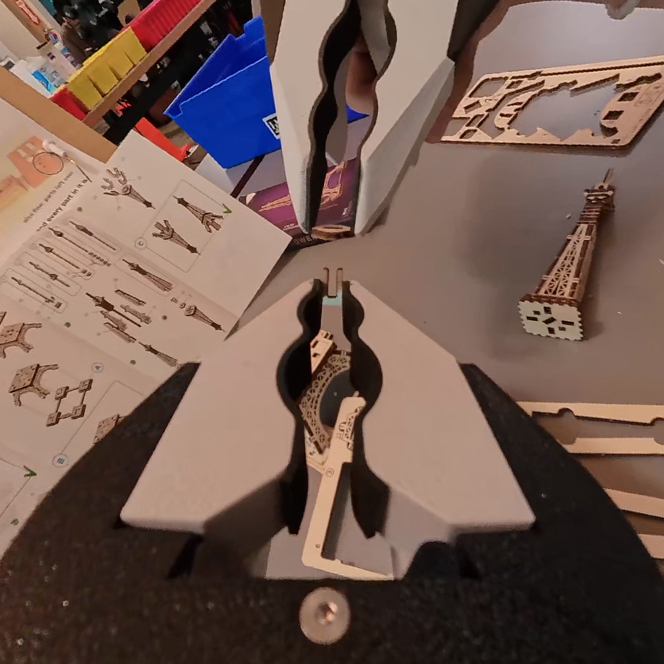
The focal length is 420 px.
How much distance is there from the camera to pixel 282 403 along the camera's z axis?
0.282 ft

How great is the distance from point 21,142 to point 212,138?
250mm

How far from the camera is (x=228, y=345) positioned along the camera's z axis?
4.05 inches

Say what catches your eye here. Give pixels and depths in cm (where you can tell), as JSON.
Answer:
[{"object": "instruction sheet", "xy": [20, 316], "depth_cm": 30.3}, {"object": "purple box", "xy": [336, 192], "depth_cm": 37.5}, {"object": "thin forked wooden pin", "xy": [334, 278]}, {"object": "disc", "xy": [332, 232], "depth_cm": 34.5}]

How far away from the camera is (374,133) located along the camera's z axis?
0.14 m

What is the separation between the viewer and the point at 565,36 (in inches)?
14.49

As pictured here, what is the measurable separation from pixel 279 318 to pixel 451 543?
0.07m

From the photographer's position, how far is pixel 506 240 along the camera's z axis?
0.27 m

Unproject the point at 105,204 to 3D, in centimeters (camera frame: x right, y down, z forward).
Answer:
(-19.0, -10.8, 34.8)

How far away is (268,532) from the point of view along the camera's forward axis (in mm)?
73

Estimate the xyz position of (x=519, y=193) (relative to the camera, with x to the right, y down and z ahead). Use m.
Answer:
(0.129, -0.095, 0.287)

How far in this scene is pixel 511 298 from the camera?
242mm

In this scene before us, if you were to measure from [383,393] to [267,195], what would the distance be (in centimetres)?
39.6

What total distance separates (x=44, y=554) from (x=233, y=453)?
0.03m

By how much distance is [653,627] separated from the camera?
5.3cm
